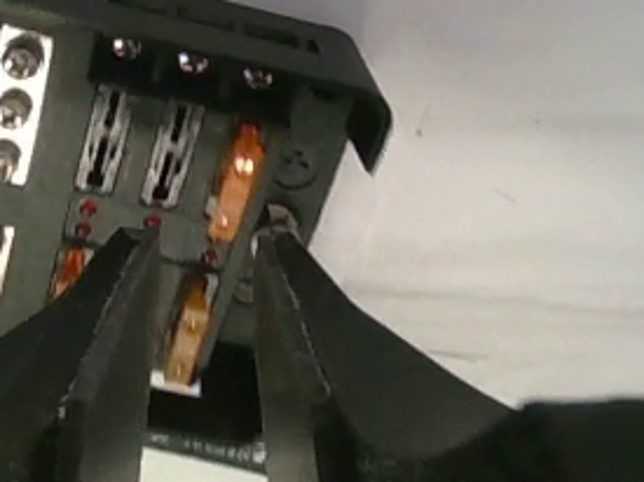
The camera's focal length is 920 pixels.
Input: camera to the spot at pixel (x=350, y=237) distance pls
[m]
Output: Approximately 0.212 metres.
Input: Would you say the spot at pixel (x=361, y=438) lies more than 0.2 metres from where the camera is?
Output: No.
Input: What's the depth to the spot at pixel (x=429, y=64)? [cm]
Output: Approximately 19.1 centimetres.
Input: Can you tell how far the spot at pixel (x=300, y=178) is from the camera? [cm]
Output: Approximately 18.1 centimetres.
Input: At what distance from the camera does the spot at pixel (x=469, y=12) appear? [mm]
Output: Approximately 186 millimetres.
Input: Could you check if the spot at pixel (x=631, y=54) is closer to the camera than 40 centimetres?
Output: Yes.
